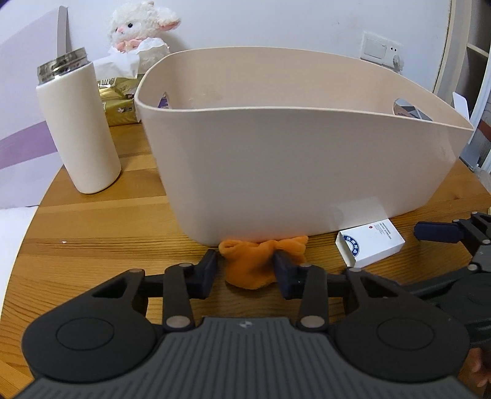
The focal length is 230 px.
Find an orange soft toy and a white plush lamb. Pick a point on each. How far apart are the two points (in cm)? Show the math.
Orange soft toy: at (250, 267), depth ≈ 14.8 cm
White plush lamb: at (138, 27), depth ≈ 30.3 cm
Offset across the image ≈ 42.4 cm
Depth offset = 30.3 − 14.8 = 15.5 cm
Total distance = √(offset across the image² + depth offset²) = √(42.4² + 15.5²) = 45.1 cm
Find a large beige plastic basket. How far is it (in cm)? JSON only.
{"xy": [301, 171], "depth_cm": 11.3}
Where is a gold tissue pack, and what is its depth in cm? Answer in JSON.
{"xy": [118, 104], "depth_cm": 30.0}
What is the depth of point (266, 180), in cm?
11.5
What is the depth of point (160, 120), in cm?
8.7
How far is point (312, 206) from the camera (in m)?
0.139
